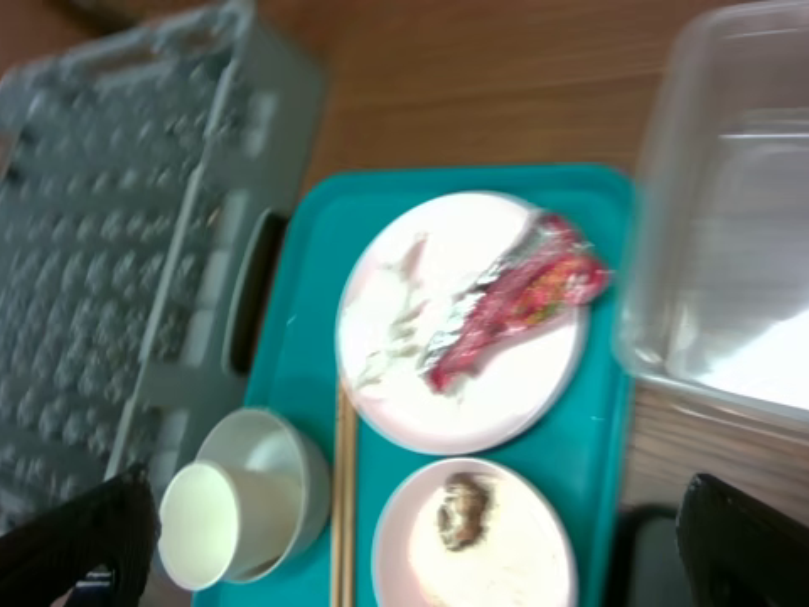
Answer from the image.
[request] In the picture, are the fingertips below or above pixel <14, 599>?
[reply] Above.
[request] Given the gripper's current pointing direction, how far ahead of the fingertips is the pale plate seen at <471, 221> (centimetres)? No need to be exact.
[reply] 32 cm.
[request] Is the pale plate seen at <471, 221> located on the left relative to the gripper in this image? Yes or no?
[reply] No.
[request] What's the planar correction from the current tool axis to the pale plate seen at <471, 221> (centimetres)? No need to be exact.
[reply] 4 cm right, then 4 cm down.
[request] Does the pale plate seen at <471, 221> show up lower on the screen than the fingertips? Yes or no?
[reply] No.
